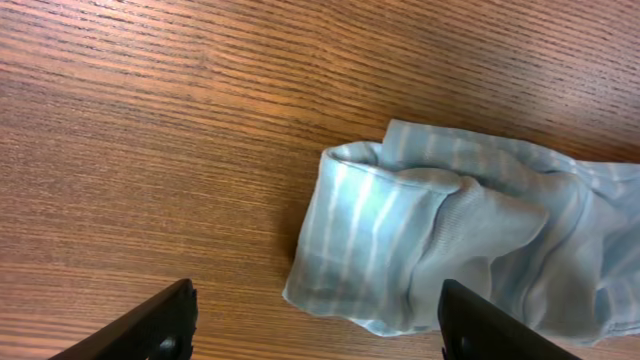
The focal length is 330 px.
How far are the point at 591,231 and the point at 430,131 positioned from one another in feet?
0.29

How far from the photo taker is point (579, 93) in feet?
0.47

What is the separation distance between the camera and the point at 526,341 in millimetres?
60

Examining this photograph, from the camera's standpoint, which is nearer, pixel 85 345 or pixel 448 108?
pixel 85 345

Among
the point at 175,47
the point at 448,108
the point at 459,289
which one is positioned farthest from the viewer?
the point at 448,108

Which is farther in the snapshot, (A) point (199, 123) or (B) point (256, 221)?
(B) point (256, 221)

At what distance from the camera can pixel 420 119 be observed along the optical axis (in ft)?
0.46

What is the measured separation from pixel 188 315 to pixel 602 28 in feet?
0.62

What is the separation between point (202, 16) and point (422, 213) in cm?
10.7

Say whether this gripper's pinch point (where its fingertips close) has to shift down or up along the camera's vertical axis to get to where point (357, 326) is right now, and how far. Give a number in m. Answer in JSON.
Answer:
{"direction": "down", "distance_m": 0.051}

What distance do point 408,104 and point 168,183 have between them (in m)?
0.11

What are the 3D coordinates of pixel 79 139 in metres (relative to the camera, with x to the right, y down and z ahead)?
(-0.096, -0.017, 0.128)

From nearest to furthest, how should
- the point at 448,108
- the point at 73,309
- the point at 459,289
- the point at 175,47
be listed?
1. the point at 459,289
2. the point at 175,47
3. the point at 448,108
4. the point at 73,309

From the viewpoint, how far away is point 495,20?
127mm

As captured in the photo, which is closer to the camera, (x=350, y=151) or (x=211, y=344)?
(x=350, y=151)

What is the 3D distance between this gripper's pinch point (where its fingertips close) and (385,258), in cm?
4.3

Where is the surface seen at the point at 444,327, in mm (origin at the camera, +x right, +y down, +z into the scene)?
(35, 42, 92)

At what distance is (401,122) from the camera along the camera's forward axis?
0.456 ft

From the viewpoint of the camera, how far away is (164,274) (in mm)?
159

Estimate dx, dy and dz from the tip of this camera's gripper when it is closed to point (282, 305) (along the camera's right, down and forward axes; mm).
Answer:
(-20, 34, 80)

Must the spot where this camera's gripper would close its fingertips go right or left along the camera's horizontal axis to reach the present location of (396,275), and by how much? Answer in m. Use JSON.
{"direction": "right", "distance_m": 0.032}

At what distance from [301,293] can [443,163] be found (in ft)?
0.27

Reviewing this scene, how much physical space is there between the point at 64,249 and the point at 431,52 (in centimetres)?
18.3

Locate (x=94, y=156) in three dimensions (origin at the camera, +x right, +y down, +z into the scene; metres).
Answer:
(-0.093, -0.010, 0.132)

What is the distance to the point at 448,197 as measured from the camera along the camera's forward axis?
11.7 centimetres

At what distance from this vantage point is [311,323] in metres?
0.18

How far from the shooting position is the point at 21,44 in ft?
0.37
